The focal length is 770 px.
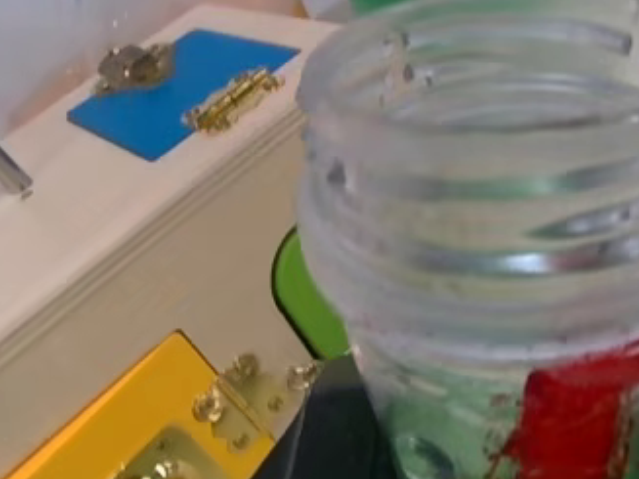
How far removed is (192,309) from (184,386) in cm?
2.3

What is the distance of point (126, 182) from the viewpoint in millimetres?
235

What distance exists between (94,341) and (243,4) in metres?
0.209

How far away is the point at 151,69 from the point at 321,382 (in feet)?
0.763

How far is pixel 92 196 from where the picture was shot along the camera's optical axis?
0.785 feet

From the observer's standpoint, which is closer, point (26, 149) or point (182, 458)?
point (182, 458)

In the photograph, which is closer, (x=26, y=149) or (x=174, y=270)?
(x=174, y=270)

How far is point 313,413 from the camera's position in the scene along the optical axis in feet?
0.230

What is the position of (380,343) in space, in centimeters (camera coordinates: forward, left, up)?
(6.2, -0.5, -0.8)

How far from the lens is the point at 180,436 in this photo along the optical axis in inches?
9.12

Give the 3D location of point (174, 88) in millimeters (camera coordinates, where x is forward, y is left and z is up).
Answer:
(271, 47, 50)

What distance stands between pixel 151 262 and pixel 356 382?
152 millimetres

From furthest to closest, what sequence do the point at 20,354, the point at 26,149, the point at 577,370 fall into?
the point at 26,149 → the point at 20,354 → the point at 577,370

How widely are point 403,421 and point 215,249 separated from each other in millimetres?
165

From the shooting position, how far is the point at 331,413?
2.75 inches

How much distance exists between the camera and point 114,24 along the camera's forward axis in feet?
1.135

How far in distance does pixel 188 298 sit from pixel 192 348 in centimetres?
1.5

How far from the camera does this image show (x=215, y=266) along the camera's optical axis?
22.6 cm

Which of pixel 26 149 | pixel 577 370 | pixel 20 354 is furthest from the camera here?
pixel 26 149

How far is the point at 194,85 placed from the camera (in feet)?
0.869

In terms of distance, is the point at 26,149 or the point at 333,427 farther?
the point at 26,149

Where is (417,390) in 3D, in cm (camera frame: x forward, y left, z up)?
(6.1, -0.8, -1.2)

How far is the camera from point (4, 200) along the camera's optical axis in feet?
0.868
